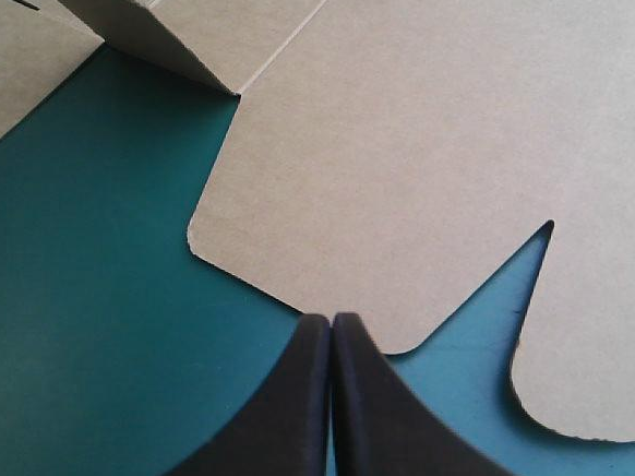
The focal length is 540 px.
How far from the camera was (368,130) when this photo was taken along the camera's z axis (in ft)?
0.922

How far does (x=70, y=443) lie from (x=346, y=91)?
211 millimetres

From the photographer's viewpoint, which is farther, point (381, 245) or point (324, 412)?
point (381, 245)

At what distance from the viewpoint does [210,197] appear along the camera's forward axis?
0.264 meters

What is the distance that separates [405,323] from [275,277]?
0.060 metres

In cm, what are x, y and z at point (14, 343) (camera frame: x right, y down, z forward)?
(-12.8, 4.4, 23.3)

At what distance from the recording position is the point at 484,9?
0.318m

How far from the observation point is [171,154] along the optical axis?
0.924 feet

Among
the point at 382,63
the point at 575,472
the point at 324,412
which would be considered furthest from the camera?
the point at 382,63

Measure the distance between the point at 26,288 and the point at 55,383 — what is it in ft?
0.155

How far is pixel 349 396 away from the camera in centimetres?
8.6

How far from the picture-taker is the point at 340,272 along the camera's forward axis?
243mm

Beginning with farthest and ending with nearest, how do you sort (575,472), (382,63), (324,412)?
(382,63)
(575,472)
(324,412)

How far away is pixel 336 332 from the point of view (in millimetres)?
108

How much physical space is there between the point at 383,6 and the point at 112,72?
0.541ft

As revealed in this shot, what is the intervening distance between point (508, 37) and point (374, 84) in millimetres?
85

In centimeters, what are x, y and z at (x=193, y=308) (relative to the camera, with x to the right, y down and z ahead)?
(-5.5, 3.1, 24.2)

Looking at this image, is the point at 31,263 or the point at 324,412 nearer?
the point at 324,412

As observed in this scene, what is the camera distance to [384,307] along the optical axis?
9.20 inches

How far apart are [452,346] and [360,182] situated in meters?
0.089

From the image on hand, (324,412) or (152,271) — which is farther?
(152,271)

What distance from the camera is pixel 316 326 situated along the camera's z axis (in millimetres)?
110

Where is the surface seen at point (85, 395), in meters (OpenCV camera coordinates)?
(-0.094, 0.064, 0.224)
